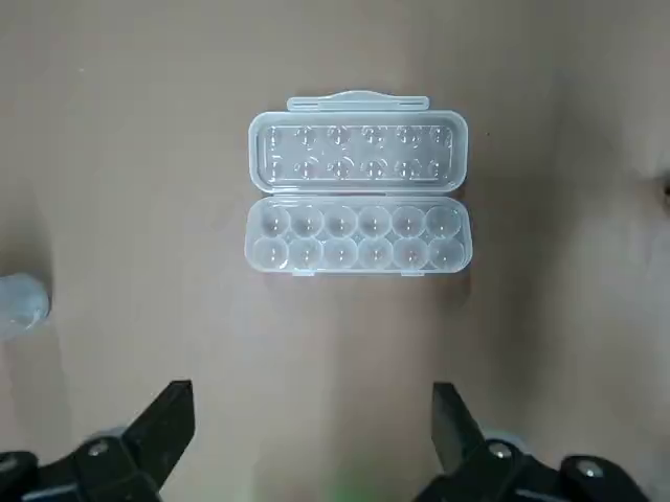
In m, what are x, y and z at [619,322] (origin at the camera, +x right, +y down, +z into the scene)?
(0.423, 0.099, 0.602)

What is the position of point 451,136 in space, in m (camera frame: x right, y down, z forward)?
(0.162, -0.169, 0.569)

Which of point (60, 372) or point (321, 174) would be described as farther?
point (60, 372)

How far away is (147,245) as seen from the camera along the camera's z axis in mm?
611

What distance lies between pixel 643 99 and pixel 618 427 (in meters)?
0.488

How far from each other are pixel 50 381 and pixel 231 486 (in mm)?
342

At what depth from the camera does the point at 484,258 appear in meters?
0.596

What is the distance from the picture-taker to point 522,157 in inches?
22.56

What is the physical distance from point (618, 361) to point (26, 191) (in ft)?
3.041

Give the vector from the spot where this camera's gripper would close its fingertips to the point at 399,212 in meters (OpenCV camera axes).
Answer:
(0.097, -0.113, 0.423)

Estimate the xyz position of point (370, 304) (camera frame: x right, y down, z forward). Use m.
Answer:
(0.050, 0.072, 0.612)

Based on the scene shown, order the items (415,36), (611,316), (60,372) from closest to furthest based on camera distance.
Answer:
1. (415,36)
2. (611,316)
3. (60,372)

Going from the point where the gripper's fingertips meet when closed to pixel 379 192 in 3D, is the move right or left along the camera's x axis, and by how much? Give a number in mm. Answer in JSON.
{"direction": "right", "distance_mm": 69}

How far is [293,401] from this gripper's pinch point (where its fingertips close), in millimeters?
519

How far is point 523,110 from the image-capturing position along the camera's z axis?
56.3 cm

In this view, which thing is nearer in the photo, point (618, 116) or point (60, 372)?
point (618, 116)

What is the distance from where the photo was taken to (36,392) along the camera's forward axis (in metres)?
0.657

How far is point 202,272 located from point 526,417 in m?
0.549

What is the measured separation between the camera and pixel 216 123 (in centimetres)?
57.9

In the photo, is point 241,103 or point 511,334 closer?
point 241,103

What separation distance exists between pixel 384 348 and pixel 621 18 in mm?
559

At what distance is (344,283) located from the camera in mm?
609

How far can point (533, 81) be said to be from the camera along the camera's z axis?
1.825 ft

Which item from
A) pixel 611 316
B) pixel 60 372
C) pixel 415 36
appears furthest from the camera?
pixel 60 372

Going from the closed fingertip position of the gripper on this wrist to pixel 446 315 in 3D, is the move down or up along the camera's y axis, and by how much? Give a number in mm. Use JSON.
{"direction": "down", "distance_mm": 37}

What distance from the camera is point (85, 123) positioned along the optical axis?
58.3 centimetres

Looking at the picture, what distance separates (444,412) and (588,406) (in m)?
0.644
